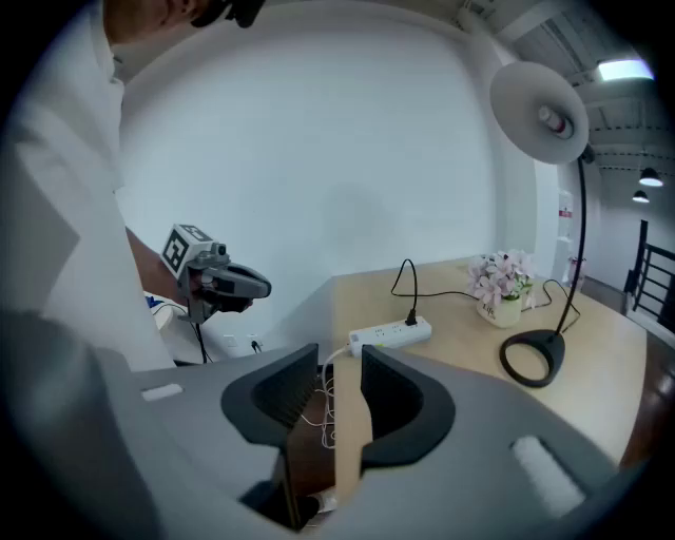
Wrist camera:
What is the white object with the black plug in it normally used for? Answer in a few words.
Powering several electrical devices
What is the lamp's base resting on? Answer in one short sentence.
The lamp's base is resting on the wooden table.
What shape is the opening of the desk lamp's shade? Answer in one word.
Round
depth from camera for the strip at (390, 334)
Around 13.4 in
